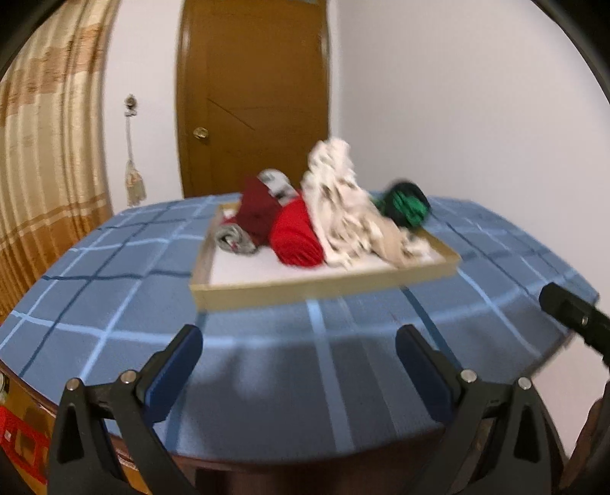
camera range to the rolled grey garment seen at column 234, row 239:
27.9 centimetres.
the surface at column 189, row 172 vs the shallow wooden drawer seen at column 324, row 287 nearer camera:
The shallow wooden drawer seen at column 324, row 287.
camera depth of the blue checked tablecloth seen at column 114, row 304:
20.4 centimetres.
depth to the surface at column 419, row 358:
8.0 centimetres.
